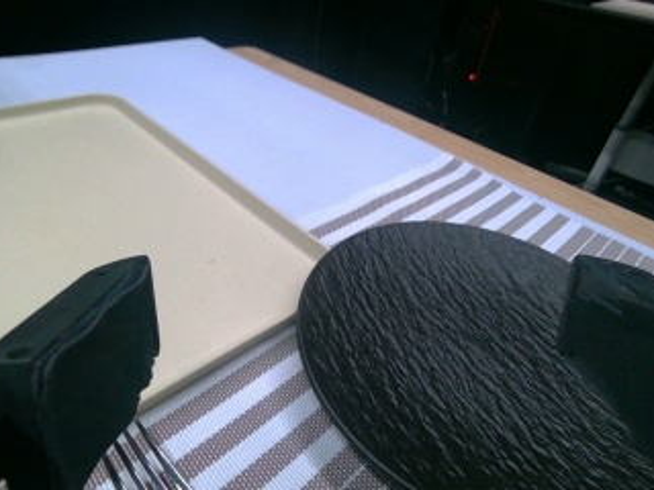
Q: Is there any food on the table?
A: No, none is visible.
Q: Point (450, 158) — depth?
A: ~47.9 centimeters
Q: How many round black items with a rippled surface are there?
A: There is one.
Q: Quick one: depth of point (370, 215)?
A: ~37.1 centimeters
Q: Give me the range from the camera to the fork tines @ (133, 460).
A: ~19.0 centimeters
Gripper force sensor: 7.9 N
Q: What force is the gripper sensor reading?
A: 7.9 N
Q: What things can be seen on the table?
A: A cream tray, a black plate, a striped mat, a white sheet and a fork
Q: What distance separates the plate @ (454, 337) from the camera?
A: ~25.9 centimeters
